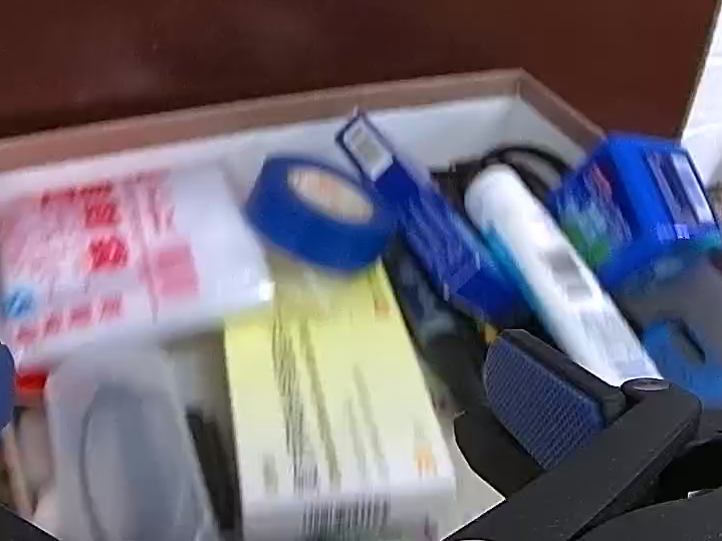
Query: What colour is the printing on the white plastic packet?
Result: Red and pink
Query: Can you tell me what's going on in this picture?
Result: A gripper is reaching over an open drawer or box cluttered with household items such as tape, a tube, cartons and a plastic packet.
Query: For my lab report, what is the width of the blue tape roll near (317, 211) in centimeters? No need to be exact. Don't use digits.
Result: Six centimetres.
Query: For the log: distance between the blue pack near (639, 208) and the blue carton near (435, 224) in centimeters? No need to be exact. Don't use digits.
Result: Eight centimetres.
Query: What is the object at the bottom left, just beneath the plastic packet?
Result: A translucent plastic case or container
